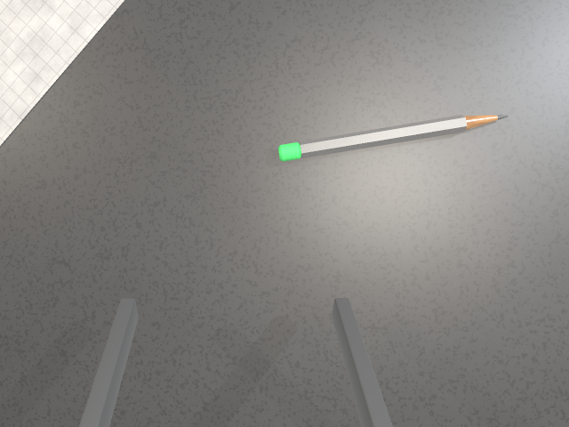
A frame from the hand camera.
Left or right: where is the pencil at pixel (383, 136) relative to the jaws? The pencil at pixel (383, 136)? right.
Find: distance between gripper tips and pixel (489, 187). That's about 116 mm.
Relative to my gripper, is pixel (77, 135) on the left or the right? Hmm, left.
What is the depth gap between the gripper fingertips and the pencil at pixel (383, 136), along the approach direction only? 44 mm more.
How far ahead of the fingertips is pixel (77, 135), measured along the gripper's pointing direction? Roughly 65 mm.
